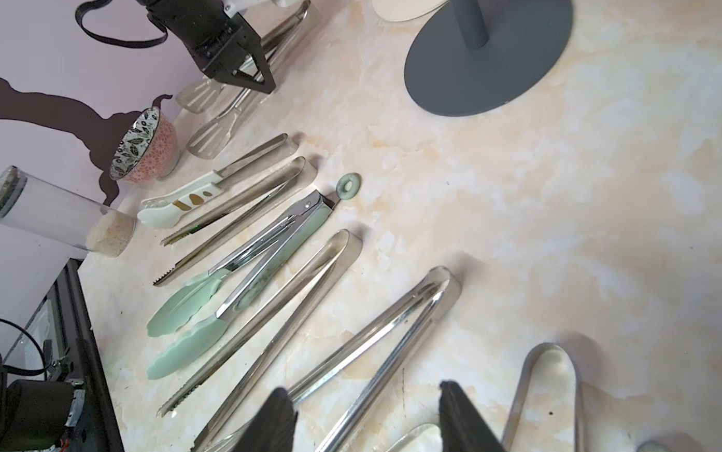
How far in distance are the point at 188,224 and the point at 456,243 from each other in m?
0.337

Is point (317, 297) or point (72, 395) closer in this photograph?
point (317, 297)

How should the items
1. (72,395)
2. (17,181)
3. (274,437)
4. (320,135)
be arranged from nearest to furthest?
(274,437)
(320,135)
(72,395)
(17,181)

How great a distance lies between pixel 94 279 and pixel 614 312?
2.140ft

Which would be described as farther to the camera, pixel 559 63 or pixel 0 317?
pixel 0 317

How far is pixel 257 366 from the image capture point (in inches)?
11.41

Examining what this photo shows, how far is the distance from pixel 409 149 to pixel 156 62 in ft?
1.841

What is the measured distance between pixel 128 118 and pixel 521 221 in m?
0.677

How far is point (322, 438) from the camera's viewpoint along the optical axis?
0.799 feet

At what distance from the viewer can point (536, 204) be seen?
0.221 metres

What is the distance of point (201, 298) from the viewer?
362 mm

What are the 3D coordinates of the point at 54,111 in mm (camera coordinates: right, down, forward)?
(-488, -170, 551)

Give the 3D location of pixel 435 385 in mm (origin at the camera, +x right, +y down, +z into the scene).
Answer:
(45, 89, 216)

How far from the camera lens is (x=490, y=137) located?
0.256 meters

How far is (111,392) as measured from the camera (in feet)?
1.330

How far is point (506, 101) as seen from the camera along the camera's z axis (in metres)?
0.257

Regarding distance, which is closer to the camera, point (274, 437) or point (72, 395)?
point (274, 437)

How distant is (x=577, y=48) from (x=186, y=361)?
1.334 ft

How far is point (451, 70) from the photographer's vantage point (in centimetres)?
29.6

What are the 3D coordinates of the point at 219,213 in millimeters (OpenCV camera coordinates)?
(-166, -15, 413)

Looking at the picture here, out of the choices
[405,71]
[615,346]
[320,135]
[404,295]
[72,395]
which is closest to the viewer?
[615,346]

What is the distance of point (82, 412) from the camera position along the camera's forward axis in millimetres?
397
